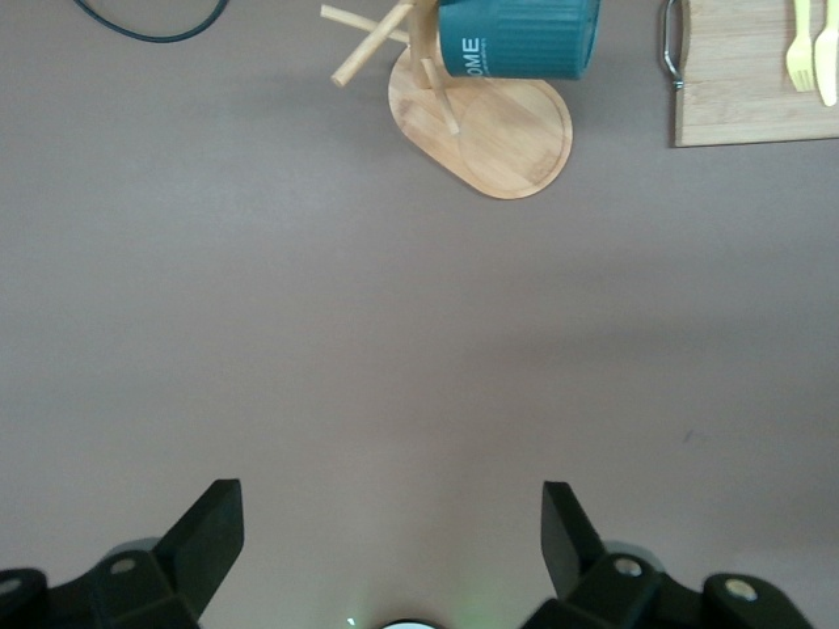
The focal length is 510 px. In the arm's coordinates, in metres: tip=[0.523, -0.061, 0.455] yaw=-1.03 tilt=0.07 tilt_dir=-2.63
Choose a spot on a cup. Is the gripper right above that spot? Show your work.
Cup: pixel (518, 37)
Where the gripper would land: (416, 313)
Offset right in the image ≈ 0.077 m
Offset up in the image ≈ 0.219 m
Image right, in the arm's axes = (cos(yaw), sin(yaw)) = (cos(-1.03), sin(-1.03)) = (0.515, -0.857)
Image up, in the arm's axes = (-sin(yaw), cos(yaw)) = (0.857, 0.515)
Move = offset right · image right + offset up · image up = 0.077 · (0.515, -0.857) + 0.219 · (0.857, 0.515) = (0.227, 0.047) m
Target = tip + move = (0.523, -0.061) + (0.227, 0.047) = (0.750, -0.014) m
Distance to move = √(0.227² + 0.047²) = 0.232 m
Lined up (within 0.02 m)? 0.232 ≥ 0.02, so no
